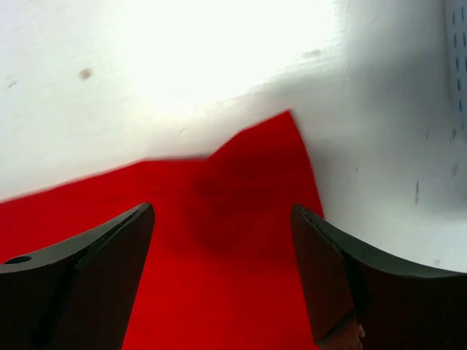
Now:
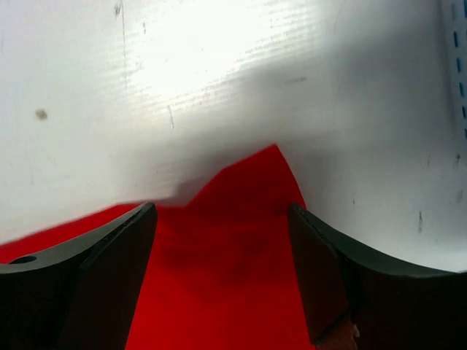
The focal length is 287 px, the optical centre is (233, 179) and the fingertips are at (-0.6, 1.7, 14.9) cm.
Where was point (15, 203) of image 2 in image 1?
[52, 155]
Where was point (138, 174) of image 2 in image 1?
[165, 133]
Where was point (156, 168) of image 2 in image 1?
[182, 128]
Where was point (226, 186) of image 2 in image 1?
[243, 147]
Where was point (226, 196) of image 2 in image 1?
[242, 156]
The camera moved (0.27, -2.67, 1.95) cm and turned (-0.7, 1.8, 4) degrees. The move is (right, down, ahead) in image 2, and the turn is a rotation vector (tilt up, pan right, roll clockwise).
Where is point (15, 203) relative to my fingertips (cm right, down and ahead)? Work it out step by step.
In image 1: (52, 155)
Lens distortion: small
Corrected for the turn = (52, 155) rotated by (0.7, -1.8, -4) degrees = (38, 164)
Parallax in y = 164 - 203 = -39 px
Pixels from centre = 164 - 179 = -15 px
Depth = (focal length * move down - pixels from centre * move ahead) / parallax = (287 * (-2.67) - (-15) * 1.95) / (-39) = (-766.29 - (-29.25)) / (-39) = -737.04 / (-39) = 18.9 cm
Right of the camera ~ -14.6 cm
Down from the camera ~ 1.6 cm
From the fingertips = (right, down, depth) - fingertips = (-14.6, 1.6, 18.9) - (-0.6, 1.7, 14.9) = (-14.0, -0.1, 4.0) cm
Between the fingers? no
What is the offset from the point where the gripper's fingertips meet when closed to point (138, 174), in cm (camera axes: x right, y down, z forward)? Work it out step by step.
In image 1: (165, 133)
Lens distortion: small
Corrected for the turn = (165, 133) rotated by (0.7, -1.8, -4) degrees = (152, 134)
Parallax in y = 134 - 174 = -40 px
Pixels from centre = 134 - 179 = -45 px
Depth = (focal length * move down - pixels from centre * move ahead) / parallax = (287 * (-2.67) - (-45) * 1.95) / (-40) = (-766.29 - (-87.75)) / (-40) = -678.54 / (-40) = 17.0 cm
Right of the camera = (x - centre x) * depth / focal length = (138 - 233) * 17.0 / 287 = -5.6 cm
Down from the camera = (y - centre y) * depth / focal length = (174 - 179) * 17.0 / 287 = -0.3 cm
From the fingertips = (right, down, depth) - fingertips = (-5.6, -0.3, 17.0) - (-0.6, 1.7, 14.9) = (-5.0, -2.0, 2.1) cm
Between the fingers? no
